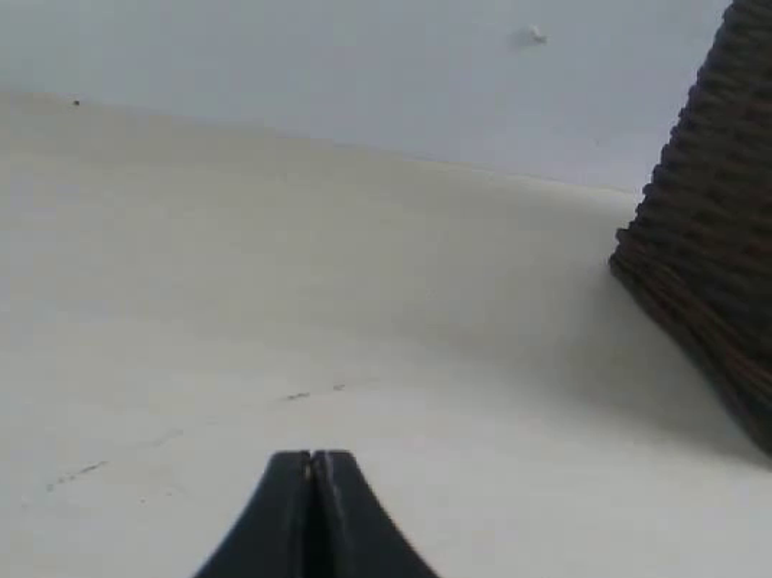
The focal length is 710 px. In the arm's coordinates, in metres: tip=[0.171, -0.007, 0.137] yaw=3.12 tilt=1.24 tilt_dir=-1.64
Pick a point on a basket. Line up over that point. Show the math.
Basket: at (715, 245)
Where the gripper would land: below the picture
Offset right in the picture ≈ 0.276 m
Offset up in the picture ≈ 0.309 m
Picture right, in the arm's axes = (cos(yaw), sin(yaw)) = (cos(3.12), sin(3.12)) = (-1.000, 0.022)
Picture up, in the arm's axes = (-sin(yaw), cos(yaw)) = (-0.022, -1.000)
Move = offset right × picture right + offset up × picture up = 0.276 × (-1.000, 0.022) + 0.309 × (-0.022, -1.000) = (-0.283, -0.303) m
Target = tip + move = (0.171, -0.007) + (-0.283, -0.303) = (-0.112, -0.310) m
Distance to move = √((-0.283)² + (-0.303)²) = 0.415 m
Already lined up (within 0.02 m)? 0.415 ≥ 0.02, so no
